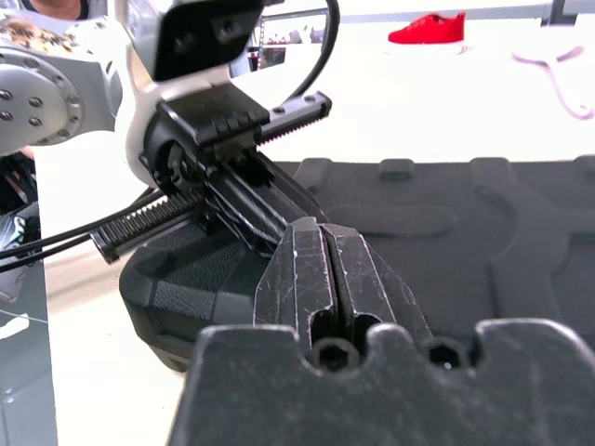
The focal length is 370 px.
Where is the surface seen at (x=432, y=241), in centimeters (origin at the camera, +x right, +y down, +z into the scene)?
(7.6, 1.1, 19.9)

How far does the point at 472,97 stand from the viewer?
0.434 metres

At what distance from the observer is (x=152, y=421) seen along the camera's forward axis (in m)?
0.163

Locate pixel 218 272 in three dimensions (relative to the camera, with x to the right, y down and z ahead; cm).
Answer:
(-3.2, 2.2, 15.6)

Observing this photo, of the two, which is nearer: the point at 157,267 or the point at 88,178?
the point at 157,267

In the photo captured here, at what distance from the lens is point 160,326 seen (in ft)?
0.522

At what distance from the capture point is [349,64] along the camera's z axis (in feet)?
2.292

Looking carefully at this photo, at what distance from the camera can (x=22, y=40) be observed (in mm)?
173

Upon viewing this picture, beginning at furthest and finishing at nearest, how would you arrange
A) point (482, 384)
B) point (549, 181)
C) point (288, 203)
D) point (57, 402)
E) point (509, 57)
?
point (509, 57)
point (549, 181)
point (57, 402)
point (288, 203)
point (482, 384)

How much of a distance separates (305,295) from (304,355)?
0.014 meters

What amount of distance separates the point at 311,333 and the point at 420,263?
14.2 centimetres

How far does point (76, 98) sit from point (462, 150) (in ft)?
0.955

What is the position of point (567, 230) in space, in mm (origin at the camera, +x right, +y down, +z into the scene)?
(139, 5, 184)

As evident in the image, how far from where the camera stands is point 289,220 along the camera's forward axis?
0.437 feet

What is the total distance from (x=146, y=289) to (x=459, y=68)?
1.862 ft

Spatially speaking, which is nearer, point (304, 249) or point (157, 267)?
point (304, 249)

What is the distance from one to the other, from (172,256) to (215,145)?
6.0 centimetres

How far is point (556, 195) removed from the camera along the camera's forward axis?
206 millimetres

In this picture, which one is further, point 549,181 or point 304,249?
point 549,181

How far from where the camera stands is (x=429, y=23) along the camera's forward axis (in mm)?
603

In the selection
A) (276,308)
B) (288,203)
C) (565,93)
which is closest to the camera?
(276,308)

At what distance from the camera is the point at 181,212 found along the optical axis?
15.6 centimetres
